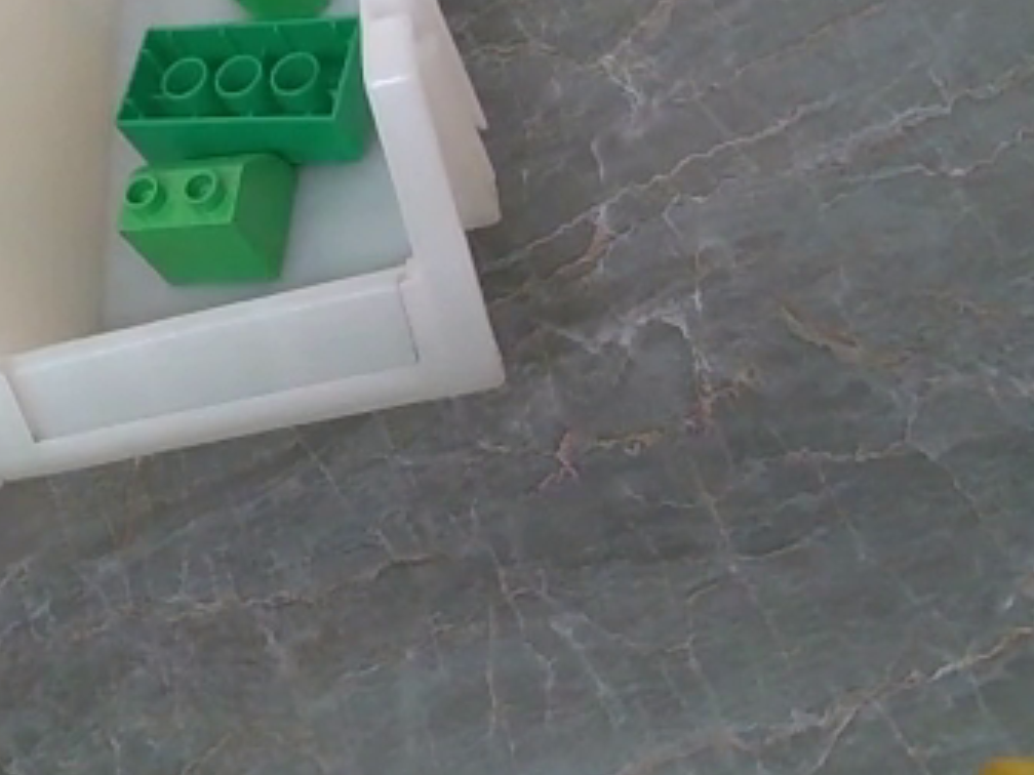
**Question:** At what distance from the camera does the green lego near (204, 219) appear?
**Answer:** about 28.3 cm

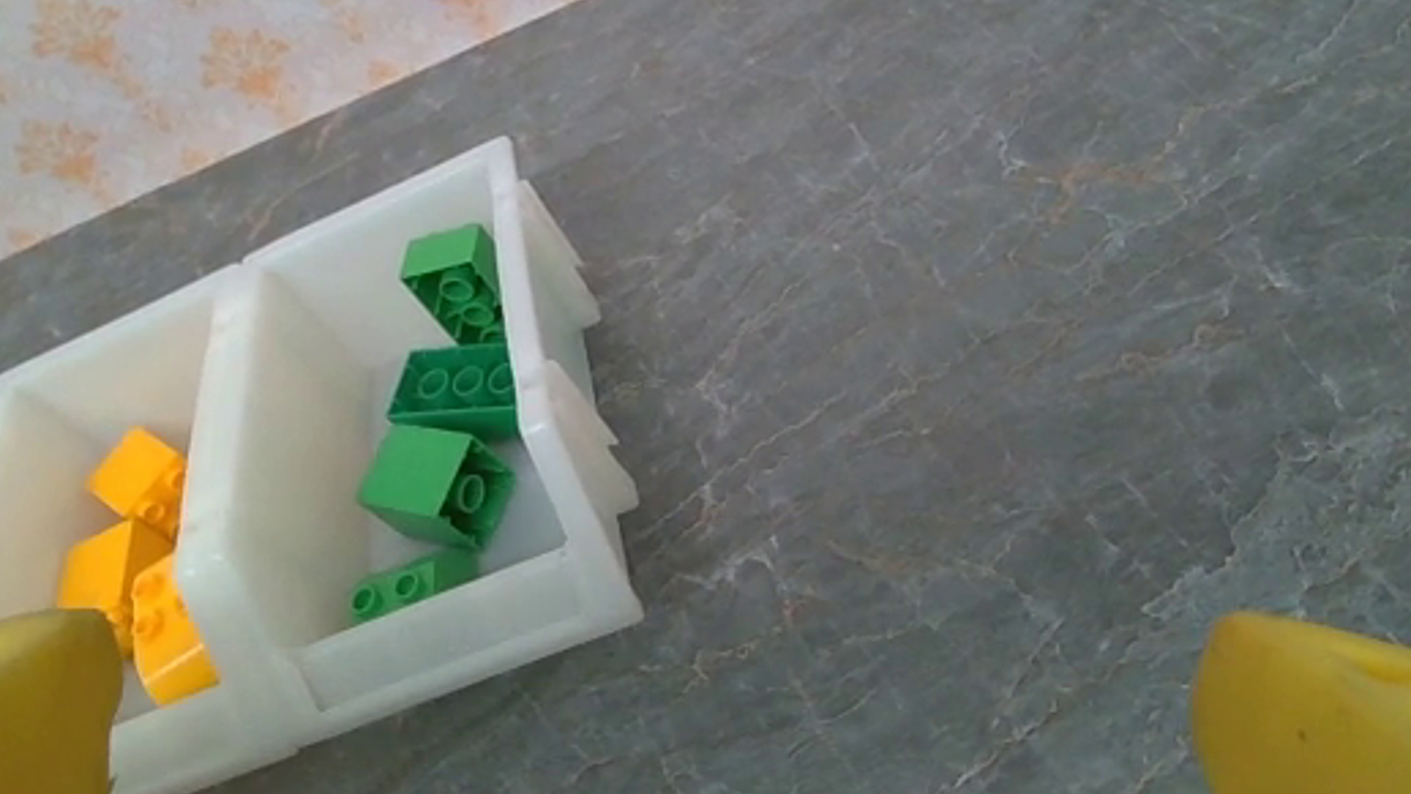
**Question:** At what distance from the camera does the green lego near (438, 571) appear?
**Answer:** about 35.4 cm

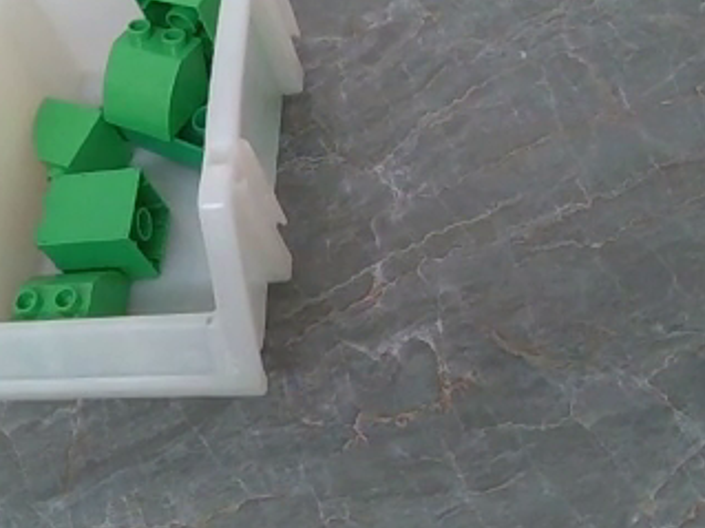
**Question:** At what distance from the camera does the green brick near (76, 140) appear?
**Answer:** about 34.5 cm

